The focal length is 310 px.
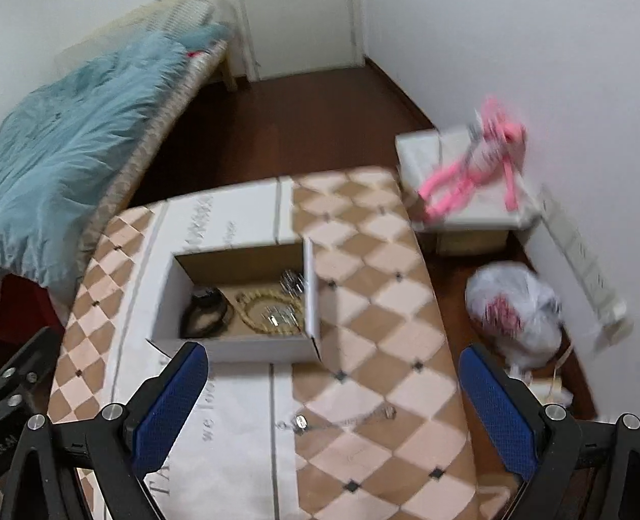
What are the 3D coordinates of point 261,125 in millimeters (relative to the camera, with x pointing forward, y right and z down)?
(1622, -336, -755)

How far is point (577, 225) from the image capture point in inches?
21.73

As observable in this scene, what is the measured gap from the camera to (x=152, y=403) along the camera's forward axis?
73mm

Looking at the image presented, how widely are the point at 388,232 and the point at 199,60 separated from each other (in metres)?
1.51

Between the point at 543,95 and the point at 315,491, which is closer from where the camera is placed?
the point at 315,491

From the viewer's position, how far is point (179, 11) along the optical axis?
4.866 feet

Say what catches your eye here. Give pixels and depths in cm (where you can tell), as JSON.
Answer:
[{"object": "plastic bag", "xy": [513, 313], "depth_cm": 59.1}, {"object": "silver necklace", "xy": [340, 420]}, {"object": "black wristband", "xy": [206, 313], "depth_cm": 38.4}, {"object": "pink plush toy", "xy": [477, 166], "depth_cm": 79.1}, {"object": "open cardboard box", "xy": [254, 349], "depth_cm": 29.9}, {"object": "checkered table", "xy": [376, 268], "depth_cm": 40.0}]

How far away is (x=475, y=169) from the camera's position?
0.80 meters

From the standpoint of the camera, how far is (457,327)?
77.5cm

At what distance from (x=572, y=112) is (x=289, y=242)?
2.263 feet

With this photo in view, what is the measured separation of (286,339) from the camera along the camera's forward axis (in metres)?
0.28

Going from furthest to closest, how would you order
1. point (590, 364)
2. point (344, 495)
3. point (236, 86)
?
1. point (236, 86)
2. point (590, 364)
3. point (344, 495)

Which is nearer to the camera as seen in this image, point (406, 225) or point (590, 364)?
point (406, 225)

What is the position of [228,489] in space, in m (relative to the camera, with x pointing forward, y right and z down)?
(0.248, -0.097, 0.236)

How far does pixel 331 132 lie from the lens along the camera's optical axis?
148.3 cm

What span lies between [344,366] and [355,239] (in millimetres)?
184

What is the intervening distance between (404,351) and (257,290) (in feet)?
0.65

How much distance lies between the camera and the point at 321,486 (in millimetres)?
246
